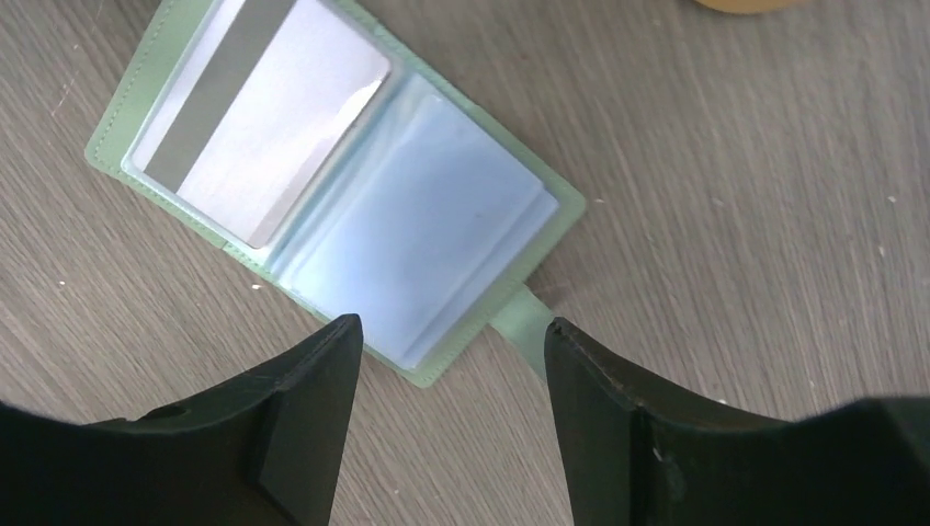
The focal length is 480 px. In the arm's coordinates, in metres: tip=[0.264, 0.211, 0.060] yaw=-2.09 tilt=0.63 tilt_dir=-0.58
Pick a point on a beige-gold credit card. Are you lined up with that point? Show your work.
Beige-gold credit card: pixel (282, 73)
Going straight down, the gripper lands at: (446, 291)
Gap right in the image ≈ -0.056 m
Gap up in the image ≈ 0.080 m
Image right, in the arm's axes = (cos(yaw), sin(yaw)) = (cos(-2.09), sin(-2.09)) = (-0.496, -0.868)
Image up, in the arm's axes = (-sin(yaw), cos(yaw)) = (0.868, -0.496)
Move = gap right * image right + gap up * image up = -0.056 * (-0.496, -0.868) + 0.080 * (0.868, -0.496) = (0.097, 0.009) m
Goal = tip + move = (0.264, 0.211) + (0.097, 0.009) = (0.361, 0.220) m
Length of the move = sqrt(0.097^2 + 0.009^2) = 0.097 m
Lined up (within 0.02 m)? 0.097 >= 0.02, so no
